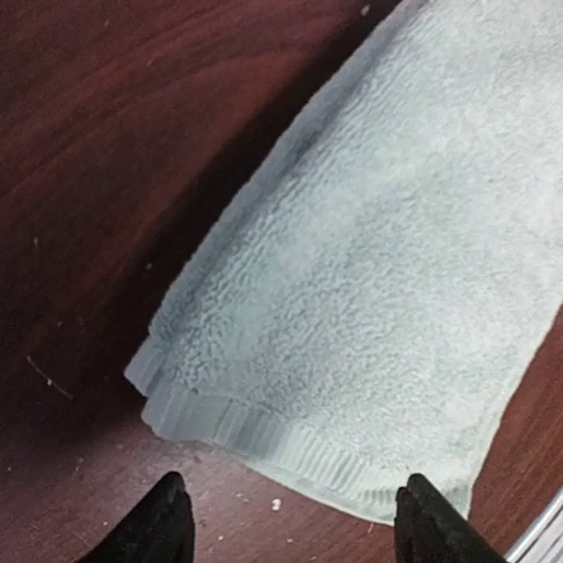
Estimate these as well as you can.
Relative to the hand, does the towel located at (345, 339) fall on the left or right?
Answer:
Right
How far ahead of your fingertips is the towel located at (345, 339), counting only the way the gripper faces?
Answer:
3 cm
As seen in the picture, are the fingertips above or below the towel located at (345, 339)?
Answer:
Below
